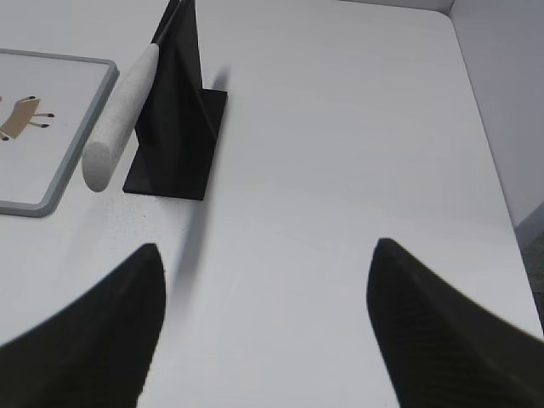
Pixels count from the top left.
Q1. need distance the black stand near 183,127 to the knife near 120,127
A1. 0.148 metres

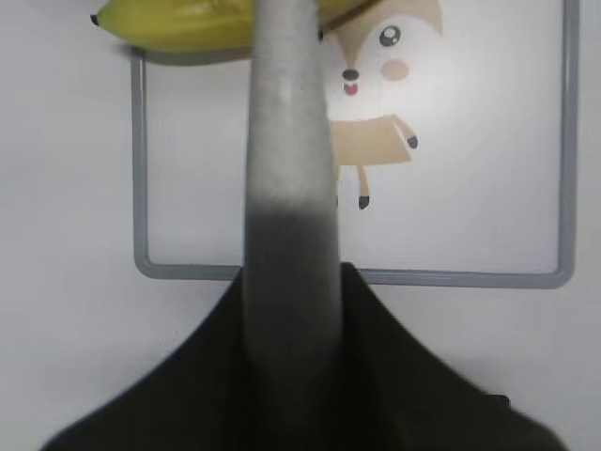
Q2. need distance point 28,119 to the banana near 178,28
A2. 0.110 metres

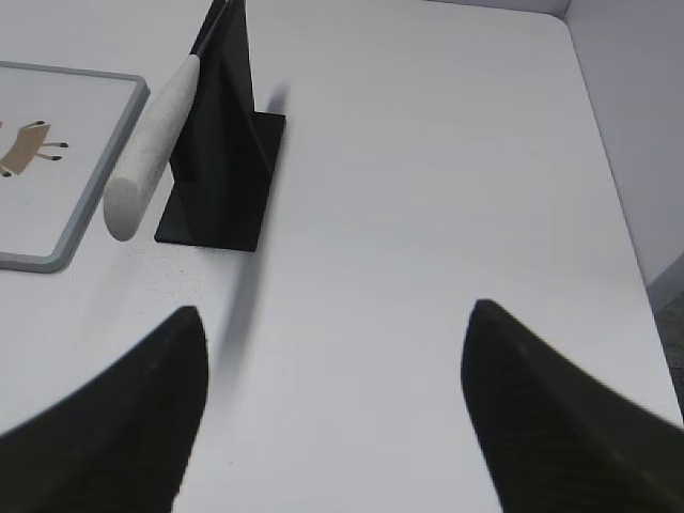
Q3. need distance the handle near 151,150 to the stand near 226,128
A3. 0.130 metres

